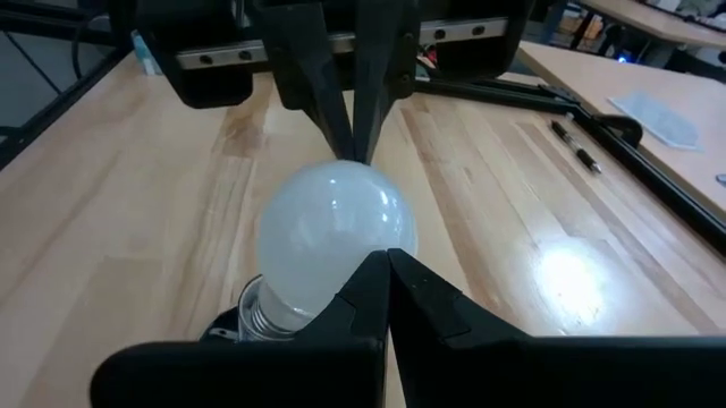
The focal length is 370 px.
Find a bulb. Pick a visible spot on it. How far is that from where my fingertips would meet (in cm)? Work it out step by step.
Where the fingertips would meet: pixel (397, 264), depth ≈ 10.9 cm
Bulb: pixel (335, 237), depth ≈ 11.1 cm
Ahead = object depth - fingertip depth = 11.1 - 10.9 = 0.2 cm
Right of the fingertips ≈ -1.9 cm
Down from the fingertips ≈ -0.8 cm
Total distance = √(ahead² + right² + down²) = √(0.2² + (-1.9)² + (-0.8)²) = 2.1 cm
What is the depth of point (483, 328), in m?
0.06
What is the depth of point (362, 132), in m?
0.15
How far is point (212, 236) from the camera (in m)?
0.29
